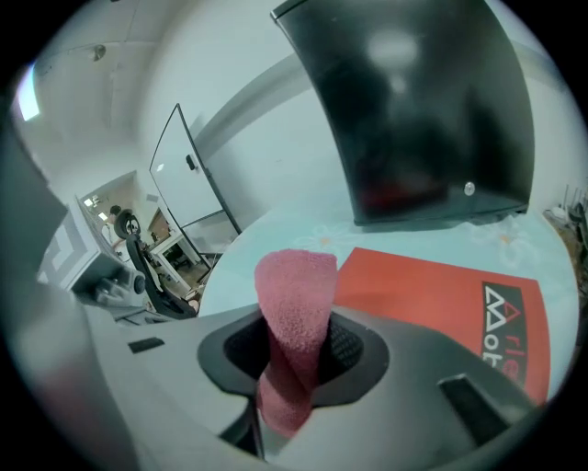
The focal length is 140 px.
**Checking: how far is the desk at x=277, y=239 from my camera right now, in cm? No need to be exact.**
About 39 cm

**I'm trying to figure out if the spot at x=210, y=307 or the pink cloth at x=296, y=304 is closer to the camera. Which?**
The pink cloth at x=296, y=304

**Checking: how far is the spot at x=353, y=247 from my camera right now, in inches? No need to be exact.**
About 10 in

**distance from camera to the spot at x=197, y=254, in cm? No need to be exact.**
About 167 cm

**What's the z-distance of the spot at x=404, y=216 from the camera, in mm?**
About 202 mm

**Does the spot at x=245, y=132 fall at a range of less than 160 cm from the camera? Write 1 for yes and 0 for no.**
1

